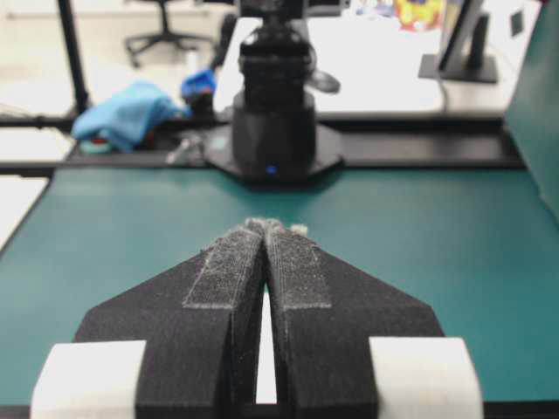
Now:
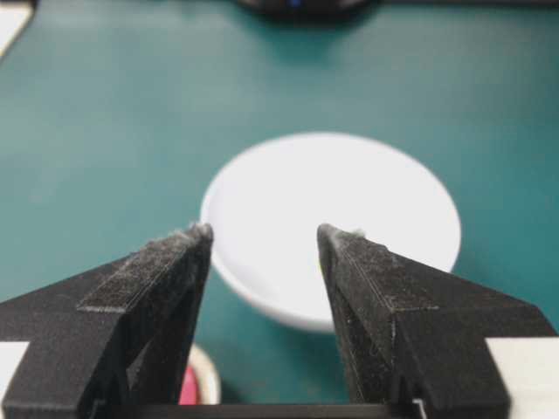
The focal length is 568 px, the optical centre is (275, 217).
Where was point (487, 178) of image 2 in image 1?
hidden
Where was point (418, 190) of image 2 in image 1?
hidden
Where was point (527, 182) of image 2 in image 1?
[464, 322]
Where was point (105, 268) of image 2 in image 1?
on the gripper
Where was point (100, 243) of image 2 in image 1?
hidden
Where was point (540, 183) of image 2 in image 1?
[475, 322]
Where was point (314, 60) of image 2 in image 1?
[287, 220]
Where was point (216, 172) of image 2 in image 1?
hidden
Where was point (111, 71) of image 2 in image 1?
[115, 232]
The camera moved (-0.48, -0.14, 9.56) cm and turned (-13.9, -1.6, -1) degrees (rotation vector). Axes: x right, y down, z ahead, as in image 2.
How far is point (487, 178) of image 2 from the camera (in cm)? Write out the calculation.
Match in image 1: hidden, so can't triangulate
Depth ≈ 46.5 cm
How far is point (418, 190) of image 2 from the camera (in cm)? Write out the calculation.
Match in image 1: hidden, so can't triangulate
Depth ≈ 38.1 cm
